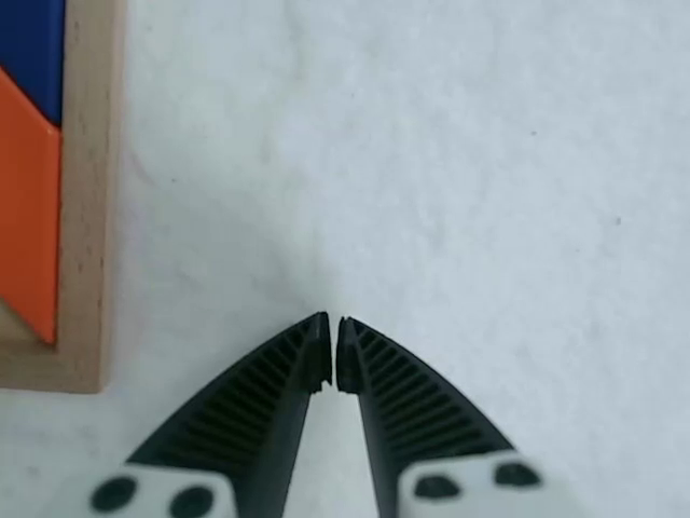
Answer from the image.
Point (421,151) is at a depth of 12.3 cm.
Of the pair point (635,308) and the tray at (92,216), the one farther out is point (635,308).
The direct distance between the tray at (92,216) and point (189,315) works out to 3.2 cm.
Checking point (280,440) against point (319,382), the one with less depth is point (280,440).
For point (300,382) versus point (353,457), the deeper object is point (353,457).
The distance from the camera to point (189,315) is 12.3 cm.
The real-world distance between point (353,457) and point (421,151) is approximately 8.4 cm.
